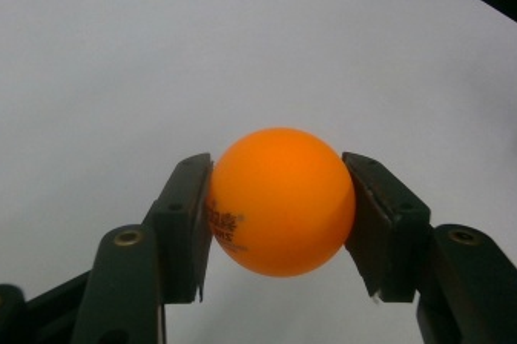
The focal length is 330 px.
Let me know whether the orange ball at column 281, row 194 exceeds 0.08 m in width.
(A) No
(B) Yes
A

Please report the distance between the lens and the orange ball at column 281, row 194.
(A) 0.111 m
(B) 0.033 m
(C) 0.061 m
C

